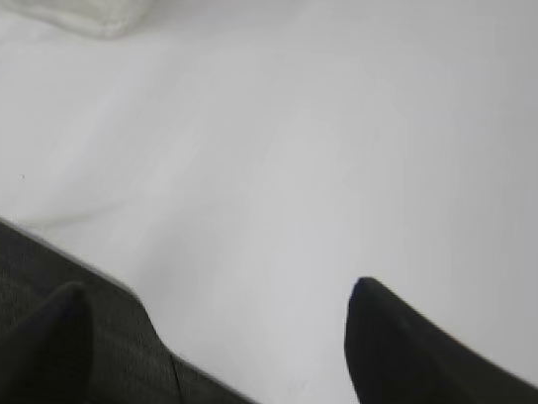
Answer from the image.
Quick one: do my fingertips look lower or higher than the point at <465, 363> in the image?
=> higher
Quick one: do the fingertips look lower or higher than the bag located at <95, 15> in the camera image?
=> lower
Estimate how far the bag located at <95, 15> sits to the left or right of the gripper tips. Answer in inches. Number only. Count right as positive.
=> -4.2
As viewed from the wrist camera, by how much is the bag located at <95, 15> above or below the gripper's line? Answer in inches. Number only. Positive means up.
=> +2.3
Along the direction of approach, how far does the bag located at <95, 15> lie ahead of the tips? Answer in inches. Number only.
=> 15.2
